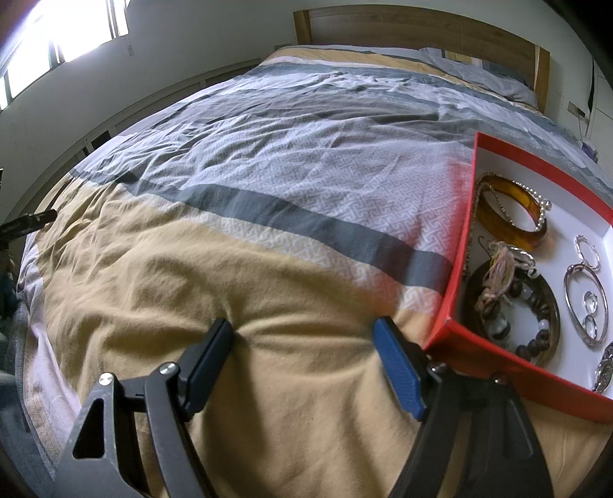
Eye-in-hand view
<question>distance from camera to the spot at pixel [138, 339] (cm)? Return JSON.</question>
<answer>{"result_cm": 9.3}</answer>
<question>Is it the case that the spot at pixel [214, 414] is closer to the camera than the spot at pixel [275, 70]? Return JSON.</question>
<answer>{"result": true}</answer>
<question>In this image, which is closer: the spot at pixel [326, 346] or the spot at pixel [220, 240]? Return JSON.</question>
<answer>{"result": "spot at pixel [326, 346]"}</answer>
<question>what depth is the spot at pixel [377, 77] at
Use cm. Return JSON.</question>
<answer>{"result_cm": 56.9}</answer>
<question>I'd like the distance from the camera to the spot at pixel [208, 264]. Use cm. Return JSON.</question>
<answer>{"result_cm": 12.5}</answer>
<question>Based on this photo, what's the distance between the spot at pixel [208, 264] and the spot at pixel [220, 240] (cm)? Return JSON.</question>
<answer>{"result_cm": 2.2}</answer>
